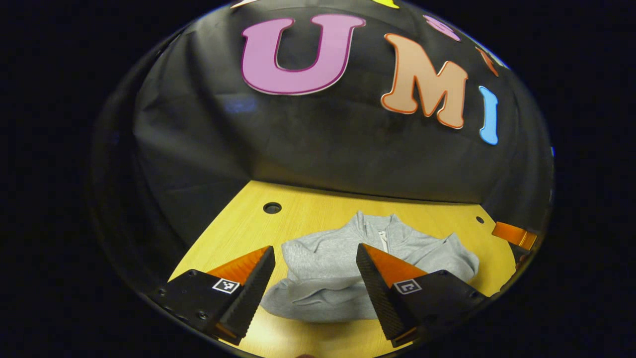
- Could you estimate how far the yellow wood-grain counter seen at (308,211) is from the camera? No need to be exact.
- 438 mm.
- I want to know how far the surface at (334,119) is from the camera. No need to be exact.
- 350 mm.
